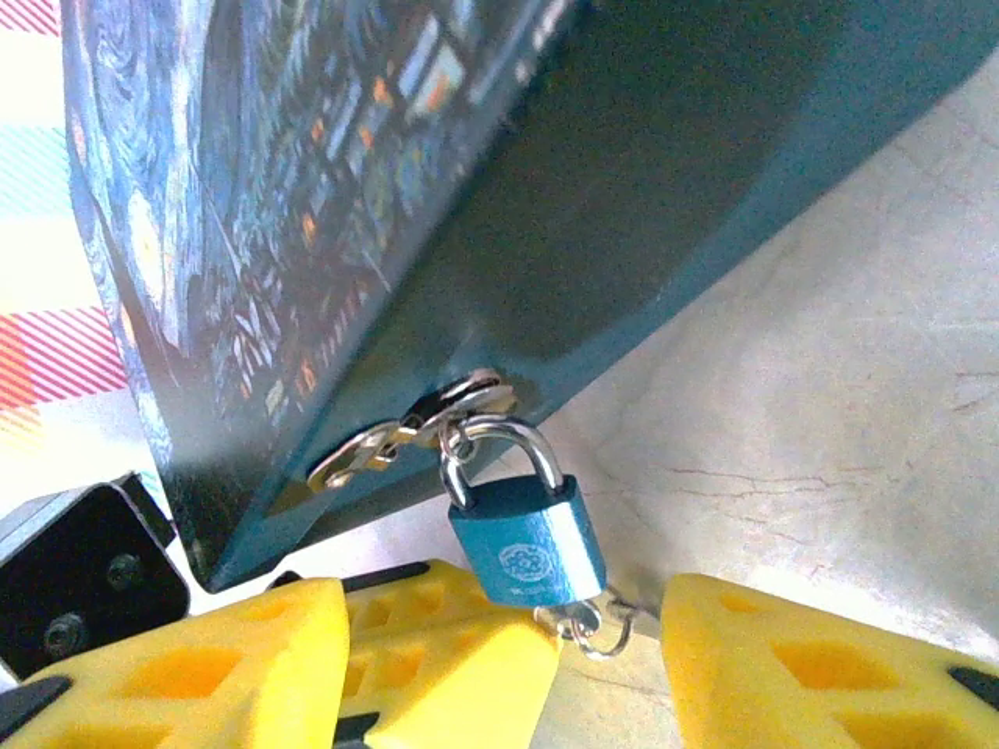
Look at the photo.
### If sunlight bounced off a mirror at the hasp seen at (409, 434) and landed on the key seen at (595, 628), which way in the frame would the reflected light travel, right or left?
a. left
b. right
b

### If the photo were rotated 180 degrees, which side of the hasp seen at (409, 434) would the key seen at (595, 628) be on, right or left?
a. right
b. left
b

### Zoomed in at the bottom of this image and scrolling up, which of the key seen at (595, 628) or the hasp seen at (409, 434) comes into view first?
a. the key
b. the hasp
a

